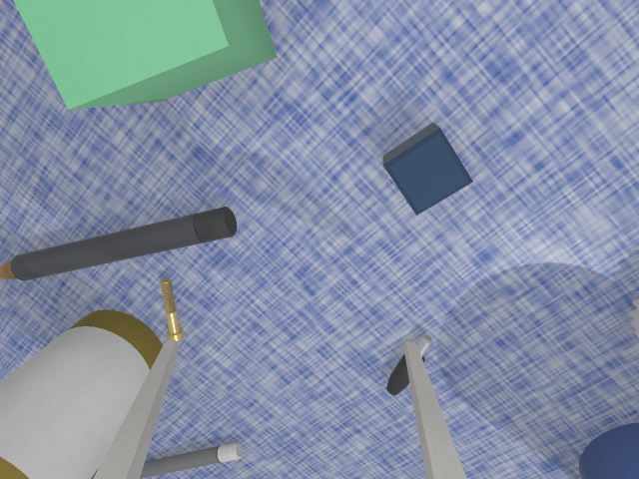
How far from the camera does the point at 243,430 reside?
0.22 meters

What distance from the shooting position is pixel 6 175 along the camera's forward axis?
0.595 ft

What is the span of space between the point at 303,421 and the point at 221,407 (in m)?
0.04

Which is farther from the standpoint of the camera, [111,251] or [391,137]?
[111,251]

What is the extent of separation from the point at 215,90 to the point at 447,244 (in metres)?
0.11

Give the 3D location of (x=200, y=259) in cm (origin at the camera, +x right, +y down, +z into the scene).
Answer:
(-5.5, 0.9, 18.3)

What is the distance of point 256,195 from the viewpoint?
0.550 feet

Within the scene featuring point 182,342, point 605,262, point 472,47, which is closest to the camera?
point 472,47

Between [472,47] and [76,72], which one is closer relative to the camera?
[76,72]

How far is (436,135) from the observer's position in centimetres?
12.8

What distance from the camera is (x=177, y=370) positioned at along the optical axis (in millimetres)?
210

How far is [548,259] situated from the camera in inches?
6.29

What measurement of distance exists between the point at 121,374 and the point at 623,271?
0.21m

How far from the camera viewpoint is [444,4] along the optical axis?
133 millimetres

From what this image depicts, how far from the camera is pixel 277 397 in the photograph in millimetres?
207

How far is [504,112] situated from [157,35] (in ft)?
0.38

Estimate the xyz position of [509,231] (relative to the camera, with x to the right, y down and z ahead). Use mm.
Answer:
(75, -3, 158)
